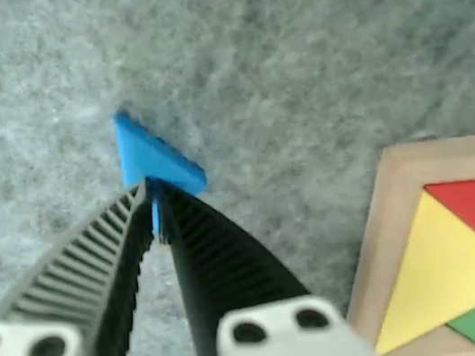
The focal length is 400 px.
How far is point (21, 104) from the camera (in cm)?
10.5
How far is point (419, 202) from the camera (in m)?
0.117
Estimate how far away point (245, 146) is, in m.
0.115
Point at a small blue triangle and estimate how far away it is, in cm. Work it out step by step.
Location: (151, 153)
Edges: (135, 184), (166, 142)
Span in the image = √((166 − 135)² + (184 − 142)²) = 52 px
Real span ≈ 1.5 cm
Distance = focal length × real span ÷ span in the image = 400 × 1.5 ÷ 52 = 11.5 cm
